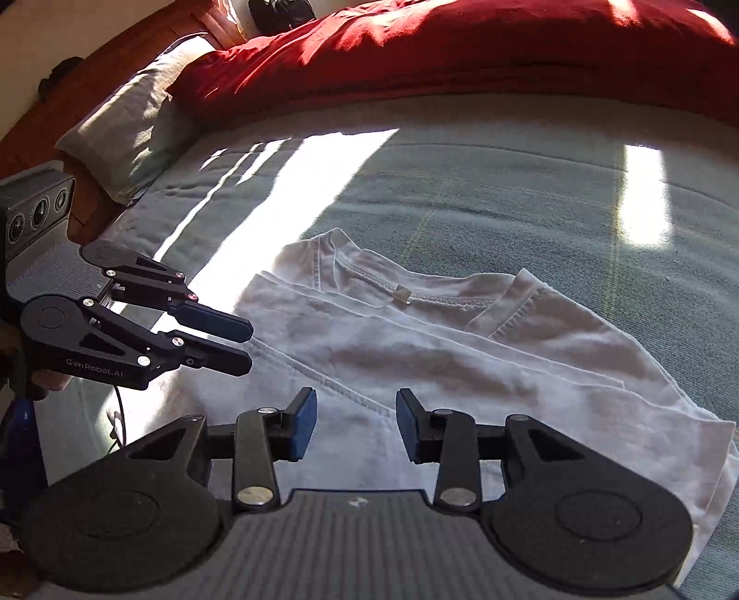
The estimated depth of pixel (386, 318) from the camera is 22.8 cm.
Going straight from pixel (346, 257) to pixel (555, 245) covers 16.8 cm.
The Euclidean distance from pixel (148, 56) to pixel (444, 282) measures 139.4 cm.
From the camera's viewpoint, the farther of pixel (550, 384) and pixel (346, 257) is pixel (346, 257).
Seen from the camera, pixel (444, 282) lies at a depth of 23.4 cm.
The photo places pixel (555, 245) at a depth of 21.3 cm.
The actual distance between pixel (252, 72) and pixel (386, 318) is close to 79.2 cm.
